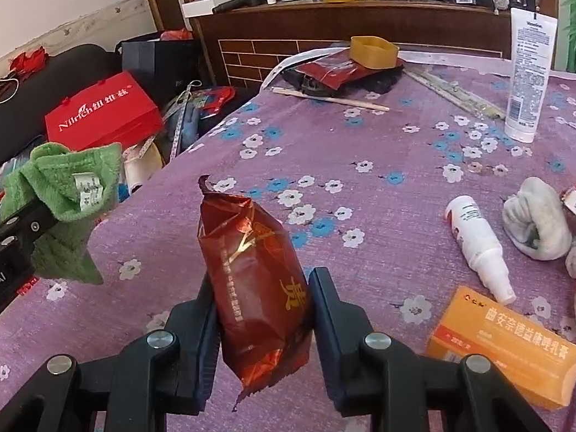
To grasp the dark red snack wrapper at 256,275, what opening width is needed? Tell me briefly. 2.8 centimetres
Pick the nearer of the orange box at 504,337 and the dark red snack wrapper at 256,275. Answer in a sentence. It looks like the dark red snack wrapper is nearer.
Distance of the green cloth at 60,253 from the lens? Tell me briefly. 17.5 centimetres.
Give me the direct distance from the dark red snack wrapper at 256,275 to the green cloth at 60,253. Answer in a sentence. My estimate is 14.6 centimetres.
